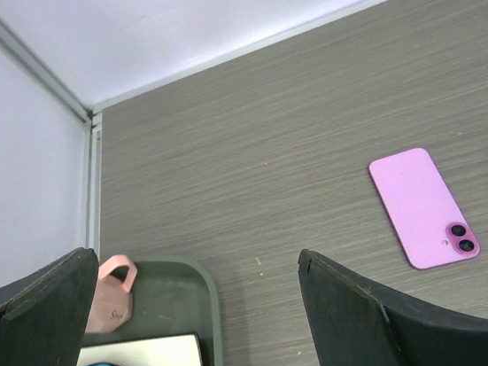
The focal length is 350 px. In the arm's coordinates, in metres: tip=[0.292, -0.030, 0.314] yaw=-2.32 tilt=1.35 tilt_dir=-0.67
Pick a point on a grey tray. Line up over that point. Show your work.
Grey tray: at (175, 294)
Going straight down, the gripper lands at: (290, 336)
Error right in the picture ≈ -0.142 m
Error up in the picture ≈ 0.059 m
Picture right, in the arm's axes = (cos(yaw), sin(yaw)) = (cos(-2.32), sin(-2.32)) = (-0.681, -0.732)
Picture up, in the arm's axes = (-sin(yaw), cos(yaw)) = (0.732, -0.681)
Move = error right × picture right + error up × picture up = -0.142 × (-0.681, -0.732) + 0.059 × (0.732, -0.681) = (0.140, 0.064) m
Target = tip + move = (0.292, -0.030) + (0.140, 0.064) = (0.432, 0.034) m
Distance to move = √(0.140² + 0.064²) = 0.154 m
Lined up already (within 0.02 m)? 0.154 ≥ 0.02, so no
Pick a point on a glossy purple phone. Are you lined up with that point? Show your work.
Glossy purple phone: at (436, 235)
Going straight down, the gripper lands at: (290, 336)
Error right in the picture ≈ 0.174 m
Error up in the picture ≈ 0.098 m
Picture right, in the arm's axes = (cos(yaw), sin(yaw)) = (cos(-2.32), sin(-2.32)) = (-0.681, -0.732)
Picture up, in the arm's axes = (-sin(yaw), cos(yaw)) = (0.732, -0.681)
Move = error right × picture right + error up × picture up = 0.174 × (-0.681, -0.732) + 0.098 × (0.732, -0.681) = (-0.047, -0.194) m
Target = tip + move = (0.292, -0.030) + (-0.047, -0.194) = (0.245, -0.224) m
Distance to move = √((-0.047)² + (-0.194)²) = 0.200 m
Lined up (within 0.02 m)? 0.200 ≥ 0.02, so no
